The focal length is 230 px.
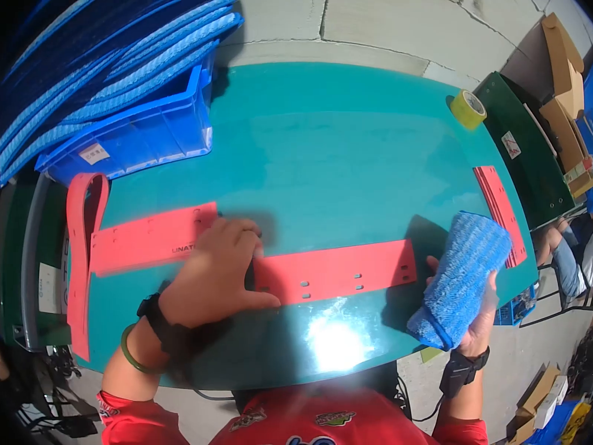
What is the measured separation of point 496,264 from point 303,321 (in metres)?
0.247

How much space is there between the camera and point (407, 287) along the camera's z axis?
11.23 inches

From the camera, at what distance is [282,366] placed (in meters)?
0.247

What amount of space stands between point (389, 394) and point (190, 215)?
0.519 metres

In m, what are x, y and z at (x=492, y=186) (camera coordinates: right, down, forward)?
(0.407, -0.077, 0.339)

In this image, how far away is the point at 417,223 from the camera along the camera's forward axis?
0.318 m

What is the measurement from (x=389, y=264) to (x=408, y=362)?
98.2cm

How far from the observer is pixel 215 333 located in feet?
0.823

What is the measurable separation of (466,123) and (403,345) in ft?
1.797

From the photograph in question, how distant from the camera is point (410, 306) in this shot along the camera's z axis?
27.8 cm

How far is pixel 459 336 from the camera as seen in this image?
0.178m

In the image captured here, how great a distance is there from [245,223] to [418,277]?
0.251 metres

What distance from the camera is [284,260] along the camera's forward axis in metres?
0.280

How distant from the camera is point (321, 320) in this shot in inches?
10.54

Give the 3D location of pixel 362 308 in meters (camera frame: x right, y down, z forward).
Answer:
(0.085, 0.113, 0.273)

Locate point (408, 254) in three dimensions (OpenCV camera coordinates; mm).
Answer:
(159, 46, 295)

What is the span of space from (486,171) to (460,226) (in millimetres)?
273

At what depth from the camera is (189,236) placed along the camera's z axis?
264mm
